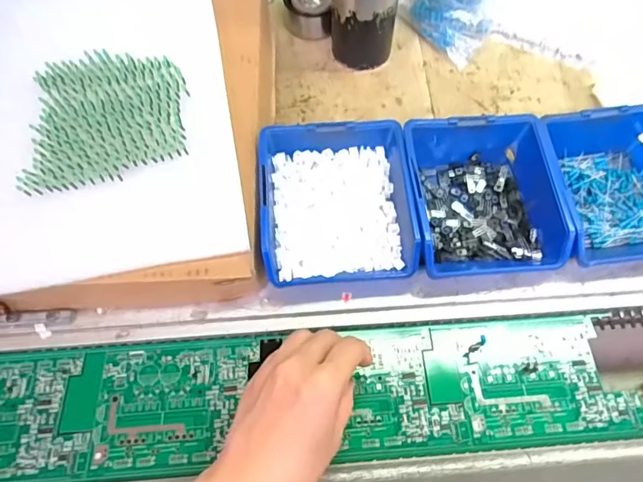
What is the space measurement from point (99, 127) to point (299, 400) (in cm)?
26.8

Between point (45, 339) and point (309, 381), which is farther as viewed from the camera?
point (45, 339)

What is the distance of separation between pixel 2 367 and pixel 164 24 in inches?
12.07

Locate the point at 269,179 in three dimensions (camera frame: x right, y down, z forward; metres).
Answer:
(-0.042, -0.050, 0.390)

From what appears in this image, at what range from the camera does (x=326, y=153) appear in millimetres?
419

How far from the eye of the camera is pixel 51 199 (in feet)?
1.206

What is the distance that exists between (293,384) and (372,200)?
18.3 centimetres

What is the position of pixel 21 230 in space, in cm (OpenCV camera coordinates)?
(-21.4, -0.7, 35.8)

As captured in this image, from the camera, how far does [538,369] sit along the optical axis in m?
0.362

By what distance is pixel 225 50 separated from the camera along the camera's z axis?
0.432m

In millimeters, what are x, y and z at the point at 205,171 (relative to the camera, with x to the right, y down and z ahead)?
(-91, -55, 385)

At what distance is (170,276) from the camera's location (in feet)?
1.182

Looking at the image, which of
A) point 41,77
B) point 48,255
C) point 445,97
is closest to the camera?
point 48,255

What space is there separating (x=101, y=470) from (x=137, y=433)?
0.100 ft

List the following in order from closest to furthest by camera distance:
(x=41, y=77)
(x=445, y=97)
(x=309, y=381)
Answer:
(x=309, y=381)
(x=41, y=77)
(x=445, y=97)

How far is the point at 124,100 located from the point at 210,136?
0.075 meters

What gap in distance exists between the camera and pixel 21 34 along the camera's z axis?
1.376 feet

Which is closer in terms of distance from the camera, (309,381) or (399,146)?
(309,381)

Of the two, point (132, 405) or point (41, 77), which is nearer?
point (132, 405)

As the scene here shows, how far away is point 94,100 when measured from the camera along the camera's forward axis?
1.306 ft

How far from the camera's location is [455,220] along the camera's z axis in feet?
1.377

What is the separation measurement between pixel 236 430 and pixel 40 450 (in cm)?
15.7

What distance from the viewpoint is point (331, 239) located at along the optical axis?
392 millimetres
